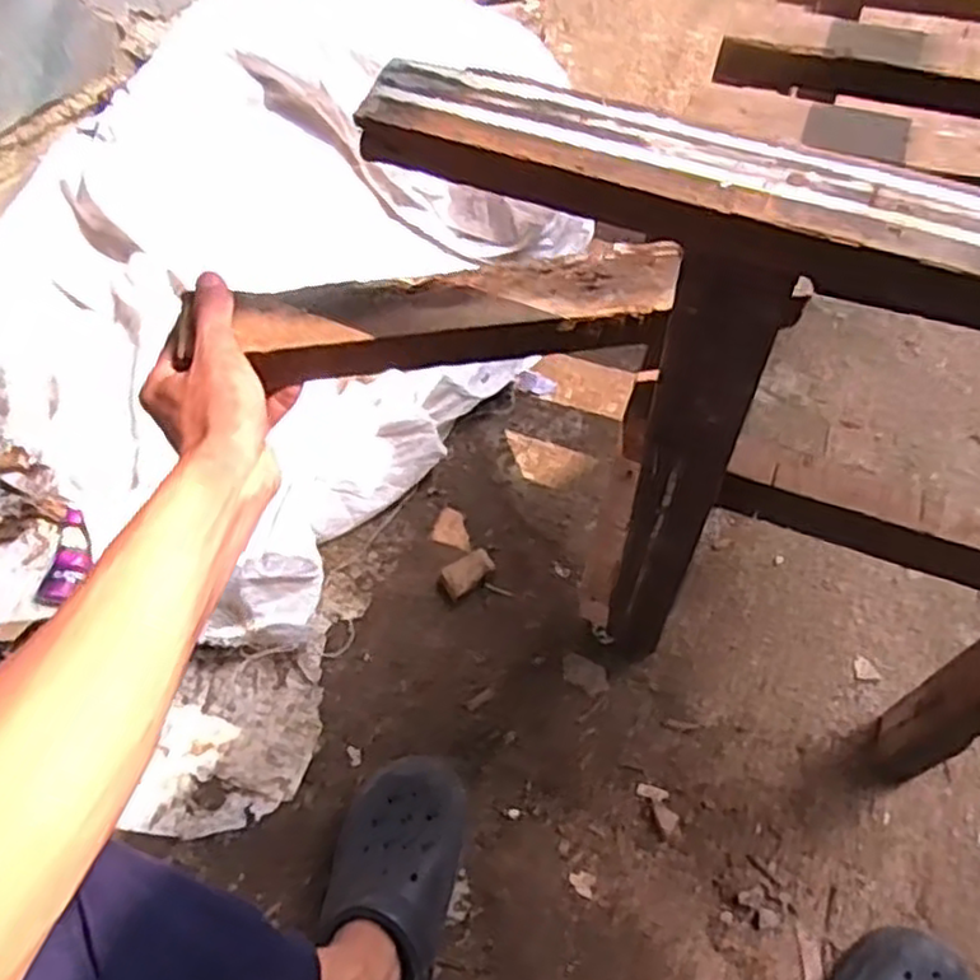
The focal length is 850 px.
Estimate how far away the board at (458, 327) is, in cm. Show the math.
Opposite edges: (237, 343), (676, 286)
True size ~ 27.0 cm
Size in the image = sqrt((676 - 237)**2 + (343 - 286)**2) = 443 px
Distance = focal length * true size / size in the image = 850 * 27.0 / 443 = 51.8 cm
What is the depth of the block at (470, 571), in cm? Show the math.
Opposite edges: (441, 591), (490, 556)
True size ~ 6.7 cm
Size in the image = sqrt((490 - 441)**2 + (591 - 556)**2) = 60 px
Distance = focal length * true size / size in the image = 850 * 6.7 / 60 = 94.9 cm
